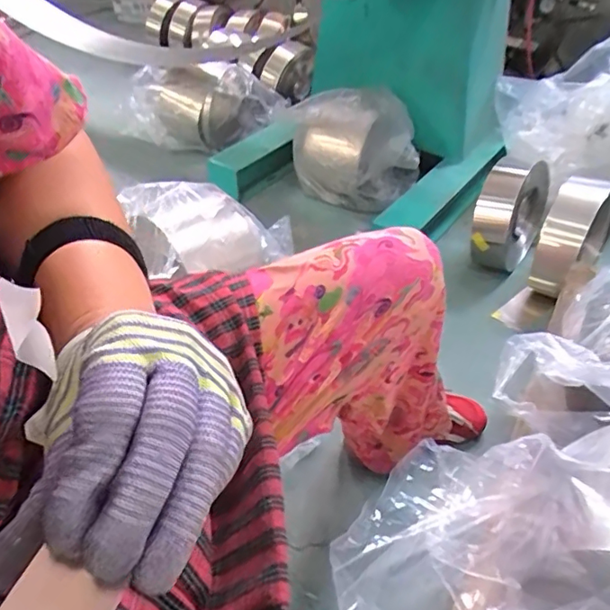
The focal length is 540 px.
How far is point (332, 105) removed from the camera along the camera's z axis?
4.334 ft

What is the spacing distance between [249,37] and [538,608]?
5.844ft

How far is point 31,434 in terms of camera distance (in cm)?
23.3

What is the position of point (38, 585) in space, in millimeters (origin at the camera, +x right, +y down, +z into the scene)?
(-87, 91, 175)

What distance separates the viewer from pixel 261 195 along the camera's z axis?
1520 mm

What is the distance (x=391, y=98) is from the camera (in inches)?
52.55

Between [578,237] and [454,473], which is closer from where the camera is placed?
[454,473]

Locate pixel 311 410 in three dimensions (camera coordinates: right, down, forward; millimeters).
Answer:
(6, 94, 477)

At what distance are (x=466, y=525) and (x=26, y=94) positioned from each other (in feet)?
1.76

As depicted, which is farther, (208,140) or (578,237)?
(208,140)

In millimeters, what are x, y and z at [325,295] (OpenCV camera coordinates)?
(17, -8, 455)

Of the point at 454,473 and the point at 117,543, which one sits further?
the point at 454,473

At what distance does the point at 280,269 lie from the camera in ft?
1.53

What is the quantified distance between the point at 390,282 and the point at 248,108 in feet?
4.27

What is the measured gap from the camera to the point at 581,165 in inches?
45.64

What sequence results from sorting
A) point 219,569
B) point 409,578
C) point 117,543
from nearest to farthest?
point 117,543, point 219,569, point 409,578

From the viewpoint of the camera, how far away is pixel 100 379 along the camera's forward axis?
0.19m

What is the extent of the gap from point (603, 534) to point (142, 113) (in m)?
1.58

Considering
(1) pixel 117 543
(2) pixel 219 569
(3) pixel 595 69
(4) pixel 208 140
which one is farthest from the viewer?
(4) pixel 208 140

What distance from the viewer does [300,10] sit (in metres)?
2.01

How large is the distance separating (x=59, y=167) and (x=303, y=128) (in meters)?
1.10

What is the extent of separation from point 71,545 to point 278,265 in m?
0.32

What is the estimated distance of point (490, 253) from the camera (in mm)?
1179
